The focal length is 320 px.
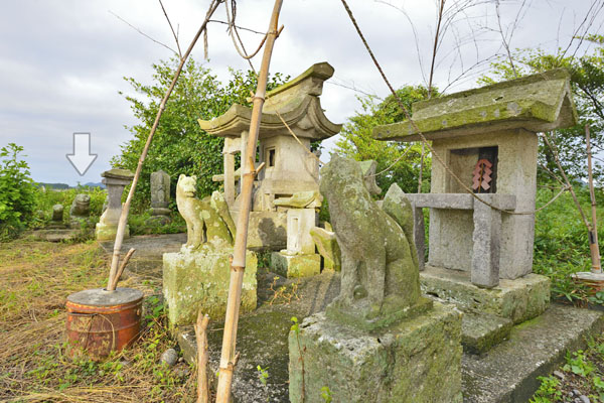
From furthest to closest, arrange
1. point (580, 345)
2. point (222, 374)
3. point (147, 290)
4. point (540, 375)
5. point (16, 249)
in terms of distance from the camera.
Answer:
point (16, 249), point (147, 290), point (580, 345), point (540, 375), point (222, 374)

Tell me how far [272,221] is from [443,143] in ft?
10.7

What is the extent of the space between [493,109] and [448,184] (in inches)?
46.2

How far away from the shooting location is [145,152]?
214cm

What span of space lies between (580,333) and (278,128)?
15.3 feet

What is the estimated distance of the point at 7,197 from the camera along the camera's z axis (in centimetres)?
708

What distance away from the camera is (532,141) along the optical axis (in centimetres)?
333

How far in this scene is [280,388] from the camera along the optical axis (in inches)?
76.5

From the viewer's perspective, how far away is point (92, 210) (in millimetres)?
10406

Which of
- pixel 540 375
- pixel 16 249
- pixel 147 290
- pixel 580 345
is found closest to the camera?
pixel 540 375

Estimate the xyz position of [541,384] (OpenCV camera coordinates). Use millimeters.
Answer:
(1732, 1323, 2303)

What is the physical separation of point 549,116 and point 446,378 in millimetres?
2337

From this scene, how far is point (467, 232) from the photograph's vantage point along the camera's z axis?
3590mm

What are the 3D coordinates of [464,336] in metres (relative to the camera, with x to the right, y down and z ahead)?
(1.26, 1.04, 2.46)

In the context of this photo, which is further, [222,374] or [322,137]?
[322,137]

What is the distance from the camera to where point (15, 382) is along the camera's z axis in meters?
2.28

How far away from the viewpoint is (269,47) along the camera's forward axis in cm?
92

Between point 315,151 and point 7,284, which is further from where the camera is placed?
point 315,151

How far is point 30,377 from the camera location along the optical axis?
92.6 inches

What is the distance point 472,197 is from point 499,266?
791mm

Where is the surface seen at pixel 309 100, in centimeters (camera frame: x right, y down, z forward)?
(14, -184, 577)

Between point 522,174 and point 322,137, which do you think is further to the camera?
point 322,137

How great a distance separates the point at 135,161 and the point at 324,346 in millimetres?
14256
